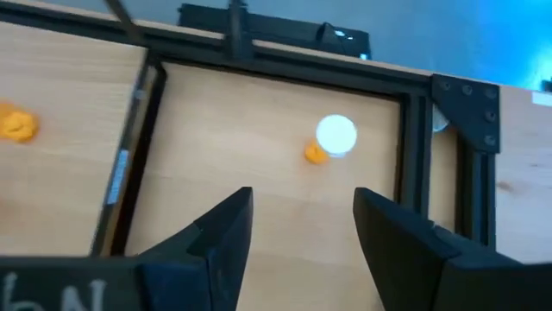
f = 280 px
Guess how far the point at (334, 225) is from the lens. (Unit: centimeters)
22.3 centimeters
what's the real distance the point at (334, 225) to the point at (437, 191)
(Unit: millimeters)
96 millimeters
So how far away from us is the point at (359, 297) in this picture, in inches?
8.3 inches
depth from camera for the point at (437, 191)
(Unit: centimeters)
23.5 centimeters
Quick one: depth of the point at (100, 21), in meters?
0.219 meters
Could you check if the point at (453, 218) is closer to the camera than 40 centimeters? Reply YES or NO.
YES
